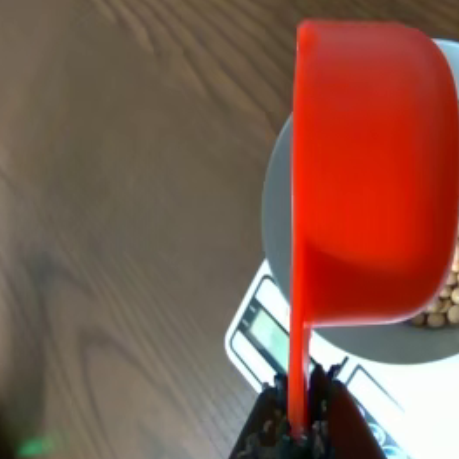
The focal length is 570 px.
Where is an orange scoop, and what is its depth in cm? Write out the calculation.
Pixel: (376, 109)
Edges: (294, 228), (456, 230)
Size in the image = sqrt((456 - 294)^2 + (230 - 228)^2) = 162 px
True size: about 2.8 cm
Depth = focal length * true size / size in the image = 570 * 2.8 / 162 = 9.9 cm
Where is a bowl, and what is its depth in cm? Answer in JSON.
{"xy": [404, 344], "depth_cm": 21.8}
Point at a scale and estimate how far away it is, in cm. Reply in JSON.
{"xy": [454, 411], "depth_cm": 24.7}
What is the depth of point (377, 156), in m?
0.093
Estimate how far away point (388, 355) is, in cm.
20.8
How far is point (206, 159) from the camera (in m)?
0.381
